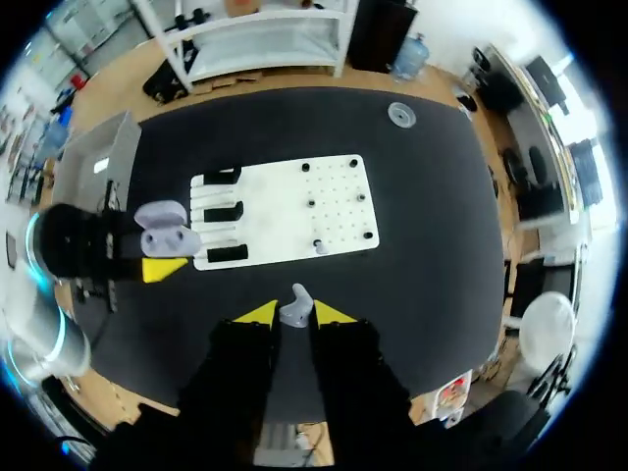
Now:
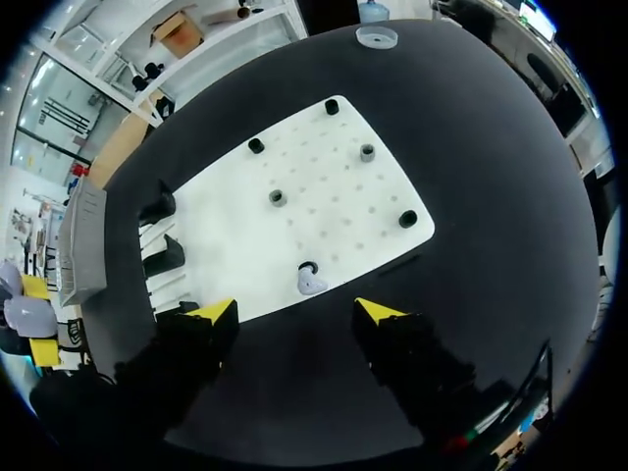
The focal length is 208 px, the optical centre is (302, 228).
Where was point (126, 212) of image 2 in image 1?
[171, 160]
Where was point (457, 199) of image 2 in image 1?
[396, 234]
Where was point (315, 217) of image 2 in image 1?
[326, 219]
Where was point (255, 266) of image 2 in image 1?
[288, 234]
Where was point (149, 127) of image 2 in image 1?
[166, 63]
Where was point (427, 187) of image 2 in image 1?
[383, 224]
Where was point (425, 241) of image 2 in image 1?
[372, 248]
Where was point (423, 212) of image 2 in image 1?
[376, 234]
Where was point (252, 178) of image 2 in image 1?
[298, 185]
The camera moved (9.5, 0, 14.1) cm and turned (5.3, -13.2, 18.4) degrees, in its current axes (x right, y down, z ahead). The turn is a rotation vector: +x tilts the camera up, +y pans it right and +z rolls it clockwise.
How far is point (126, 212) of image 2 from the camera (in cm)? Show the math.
Same point in image 1: (171, 160)
Lens distortion: too large to triangulate
Estimated depth ≈ 25.2 cm
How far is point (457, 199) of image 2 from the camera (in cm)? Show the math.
Same point in image 1: (396, 234)
Lens distortion: too large to triangulate
Estimated depth ≈ 13.5 cm
